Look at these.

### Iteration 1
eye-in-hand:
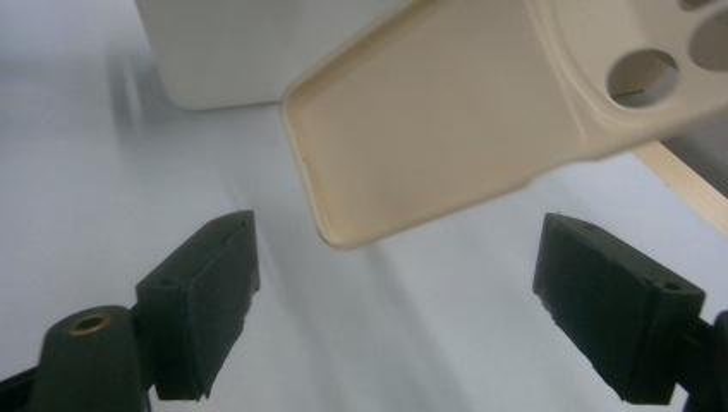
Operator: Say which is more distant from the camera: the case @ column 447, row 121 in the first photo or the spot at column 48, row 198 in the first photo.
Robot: The spot at column 48, row 198 in the first photo
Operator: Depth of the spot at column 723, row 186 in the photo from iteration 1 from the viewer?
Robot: About 1571 mm

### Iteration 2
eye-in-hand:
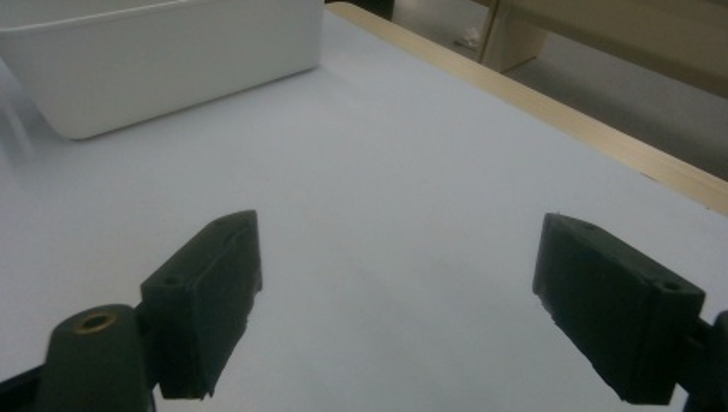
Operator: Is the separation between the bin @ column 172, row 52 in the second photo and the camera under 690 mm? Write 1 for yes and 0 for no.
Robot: 1
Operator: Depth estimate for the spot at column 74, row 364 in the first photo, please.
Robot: About 52 mm
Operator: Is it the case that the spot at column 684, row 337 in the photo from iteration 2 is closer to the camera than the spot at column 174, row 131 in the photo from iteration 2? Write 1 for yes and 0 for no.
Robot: 1
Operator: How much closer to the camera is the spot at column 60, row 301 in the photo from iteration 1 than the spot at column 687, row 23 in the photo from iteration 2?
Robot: 1040 mm
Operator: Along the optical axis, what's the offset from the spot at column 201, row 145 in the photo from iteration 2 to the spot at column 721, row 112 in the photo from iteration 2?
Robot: About 1479 mm
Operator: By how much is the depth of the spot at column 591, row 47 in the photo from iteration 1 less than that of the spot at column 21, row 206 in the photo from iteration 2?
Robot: 138 mm
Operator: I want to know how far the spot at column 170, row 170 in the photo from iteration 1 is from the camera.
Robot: About 240 mm
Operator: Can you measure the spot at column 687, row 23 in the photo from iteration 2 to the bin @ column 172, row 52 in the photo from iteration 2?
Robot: About 1601 mm
